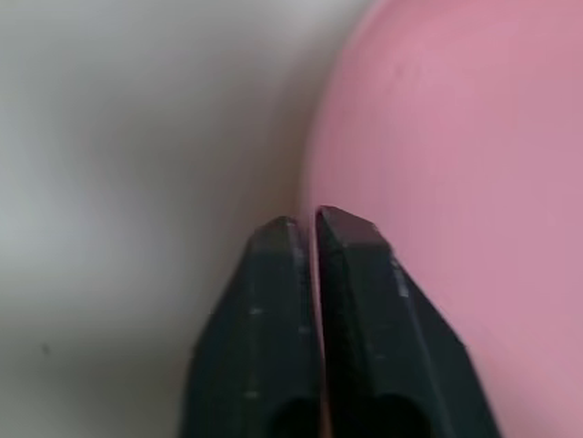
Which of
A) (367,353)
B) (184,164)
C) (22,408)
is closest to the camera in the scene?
(367,353)

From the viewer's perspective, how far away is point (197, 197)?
0.118 meters

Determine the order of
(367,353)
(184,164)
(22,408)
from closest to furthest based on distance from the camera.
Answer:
(367,353) < (22,408) < (184,164)

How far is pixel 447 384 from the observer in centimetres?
6.3

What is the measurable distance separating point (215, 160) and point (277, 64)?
0.108 ft

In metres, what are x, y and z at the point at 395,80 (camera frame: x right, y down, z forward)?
(0.025, -0.034, 0.133)

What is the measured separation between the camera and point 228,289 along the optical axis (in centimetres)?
7.1

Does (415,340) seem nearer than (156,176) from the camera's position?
Yes

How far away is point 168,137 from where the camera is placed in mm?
119

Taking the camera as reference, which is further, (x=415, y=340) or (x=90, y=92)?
(x=90, y=92)

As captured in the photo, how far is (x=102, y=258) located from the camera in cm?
10.5

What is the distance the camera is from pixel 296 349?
0.063m

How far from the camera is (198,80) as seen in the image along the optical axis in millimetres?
127

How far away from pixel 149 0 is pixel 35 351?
0.084 meters

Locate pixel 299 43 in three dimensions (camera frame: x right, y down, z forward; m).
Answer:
(0.002, -0.046, 0.142)

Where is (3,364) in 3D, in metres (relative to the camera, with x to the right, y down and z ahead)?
(-0.050, 0.025, 0.091)

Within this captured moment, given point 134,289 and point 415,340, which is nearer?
point 415,340

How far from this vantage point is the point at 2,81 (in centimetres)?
10.5

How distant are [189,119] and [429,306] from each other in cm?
7.4

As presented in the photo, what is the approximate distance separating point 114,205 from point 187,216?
0.016 meters

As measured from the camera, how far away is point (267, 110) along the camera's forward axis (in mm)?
131
